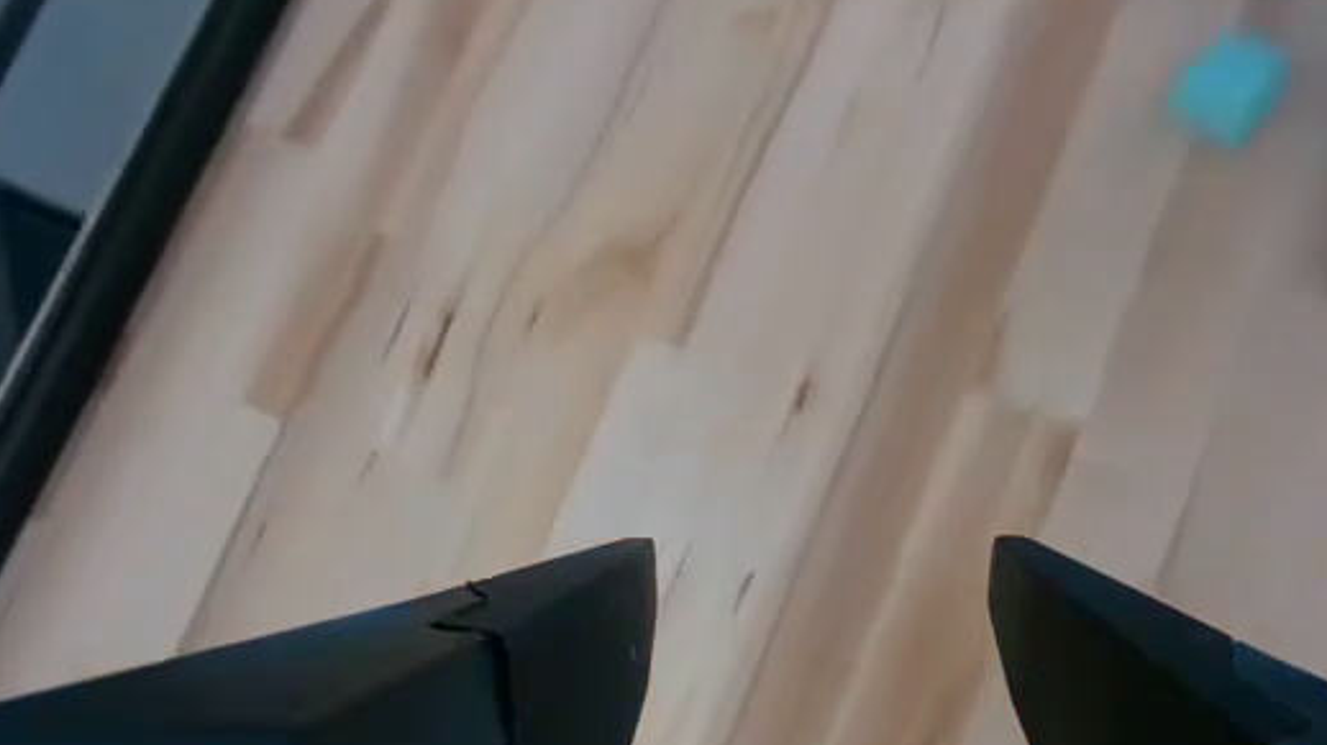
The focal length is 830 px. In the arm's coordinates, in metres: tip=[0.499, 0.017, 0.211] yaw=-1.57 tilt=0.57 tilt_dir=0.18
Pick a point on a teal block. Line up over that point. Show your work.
Teal block: pixel (1236, 80)
Spot straight below the gripper: (840, 602)
Error right in the image ≈ 0.158 m
Error up in the image ≈ 0.197 m
Image right, in the arm's axes = (cos(yaw), sin(yaw)) = (cos(-1.57), sin(-1.57)) = (0.001, -1.000)
Image up, in the arm's axes = (-sin(yaw), cos(yaw)) = (1.000, 0.001)
Move = error right * image right + error up * image up = 0.158 * (0.001, -1.000) + 0.197 * (1.000, 0.001) = (0.197, -0.158) m
New position = tip + move = (0.499, 0.017) + (0.197, -0.158) = (0.696, -0.141) m
Distance to move = sqrt(0.197^2 + (-0.158)^2) = 0.253 m
Lined up to begin with (within 0.02 m)? 0.253 >= 0.02, so no
